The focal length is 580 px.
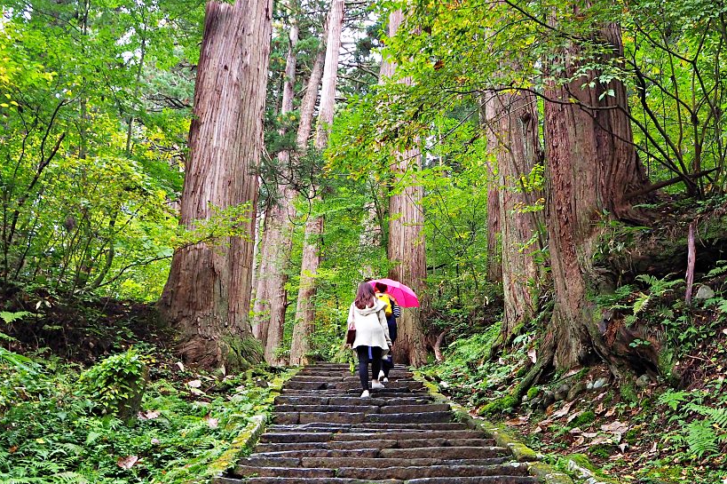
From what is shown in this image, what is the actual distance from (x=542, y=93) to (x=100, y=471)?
22.3ft

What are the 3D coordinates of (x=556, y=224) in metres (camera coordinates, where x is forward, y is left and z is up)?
(7.32, -2.42, 0.22)

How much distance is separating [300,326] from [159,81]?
9525mm

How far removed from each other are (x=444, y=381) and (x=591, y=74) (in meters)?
5.71

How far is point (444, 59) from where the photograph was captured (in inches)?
253

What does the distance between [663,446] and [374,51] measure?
838 inches

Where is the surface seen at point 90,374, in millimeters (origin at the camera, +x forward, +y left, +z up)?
(6023, 2829, -1373)

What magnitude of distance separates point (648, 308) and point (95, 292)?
7.54m

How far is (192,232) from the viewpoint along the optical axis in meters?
8.51

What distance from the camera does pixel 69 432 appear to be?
219 inches

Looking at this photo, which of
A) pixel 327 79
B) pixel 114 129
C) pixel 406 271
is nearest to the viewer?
pixel 114 129

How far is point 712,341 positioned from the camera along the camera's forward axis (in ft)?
18.0

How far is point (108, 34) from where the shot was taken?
8124 mm

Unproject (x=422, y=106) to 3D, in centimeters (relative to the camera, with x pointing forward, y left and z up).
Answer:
(657, -67, 153)

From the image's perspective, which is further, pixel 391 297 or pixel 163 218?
pixel 391 297

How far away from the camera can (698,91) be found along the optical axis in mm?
8546

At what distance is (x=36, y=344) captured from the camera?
723 centimetres

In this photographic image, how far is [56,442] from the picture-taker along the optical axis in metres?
5.25

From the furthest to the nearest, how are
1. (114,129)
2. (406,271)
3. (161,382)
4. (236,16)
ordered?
(406,271)
(236,16)
(114,129)
(161,382)

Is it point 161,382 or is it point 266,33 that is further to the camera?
point 266,33

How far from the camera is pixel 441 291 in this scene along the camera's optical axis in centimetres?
1627

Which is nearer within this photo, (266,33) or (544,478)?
(544,478)

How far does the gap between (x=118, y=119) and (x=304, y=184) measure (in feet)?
21.6
